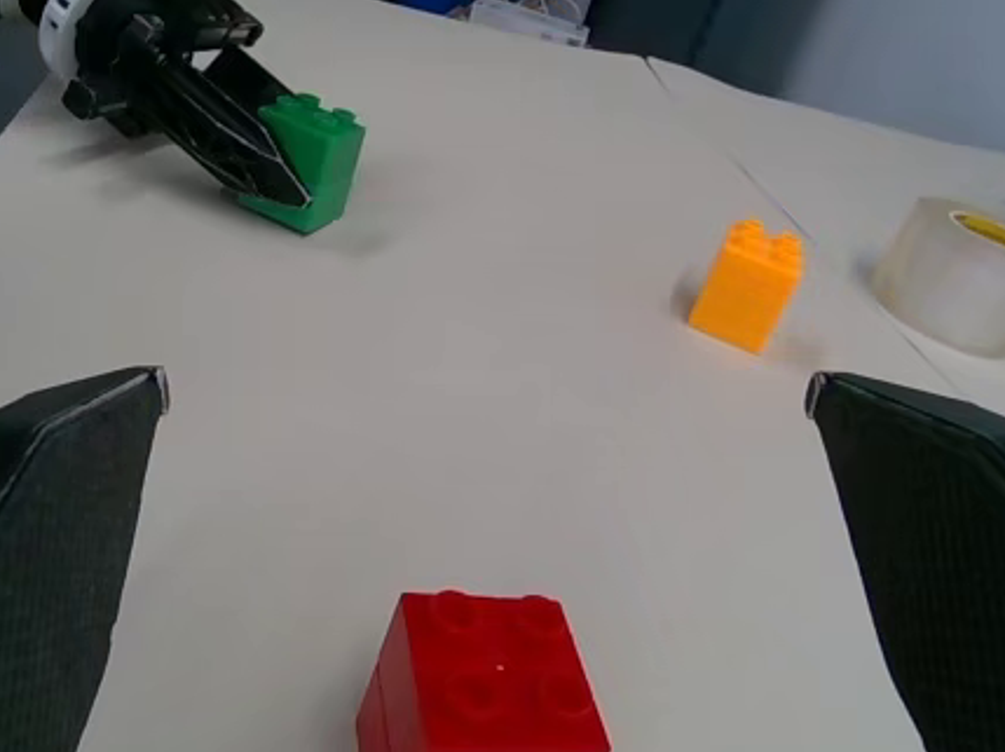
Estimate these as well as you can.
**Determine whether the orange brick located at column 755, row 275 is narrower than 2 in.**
yep

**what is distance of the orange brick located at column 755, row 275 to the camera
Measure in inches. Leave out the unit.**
13.8

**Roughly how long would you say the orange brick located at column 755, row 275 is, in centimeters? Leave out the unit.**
4.7

